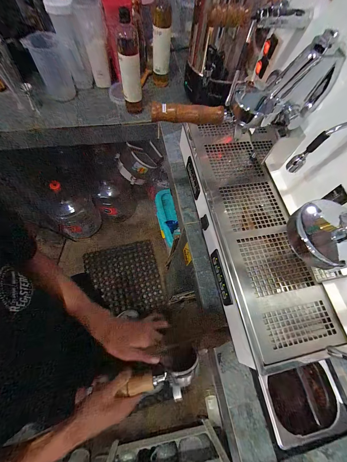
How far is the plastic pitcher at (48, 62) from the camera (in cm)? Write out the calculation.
Endpoints: (34, 32), (71, 100)
Physical span ≈ 27.3 cm
Apparent span = √((71 - 34)² + (100 - 32)²) = 77 px
Focal length ≈ 200 px
Depth = focal length × physical span / apparent span = 200 × 27.3 / 77 = 70.9 cm
